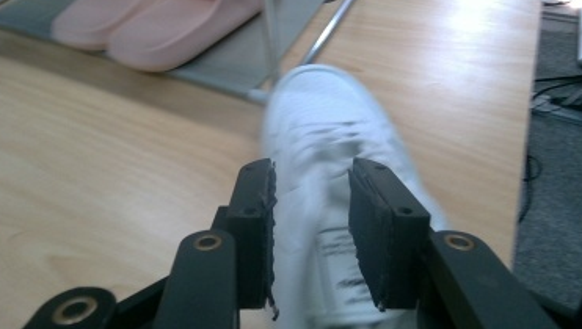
### Is pixel (x=145, y=221) in front of the pink slippers @ (x=156, y=11), as seen from the camera? True or false?
True

### How far is pixel (x=212, y=212) from me, looking through this camera, in inches?
About 10 inches

### Can you see whether pixel (x=232, y=122) or pixel (x=87, y=8) is farther from the camera?
Pixel (x=87, y=8)

### Can you tell if pixel (x=148, y=65) is more than 9 inches away from the camera? True or false?
True

### Distance from the pink slippers @ (x=156, y=11) to pixel (x=87, y=8), in inches?
About 3 inches

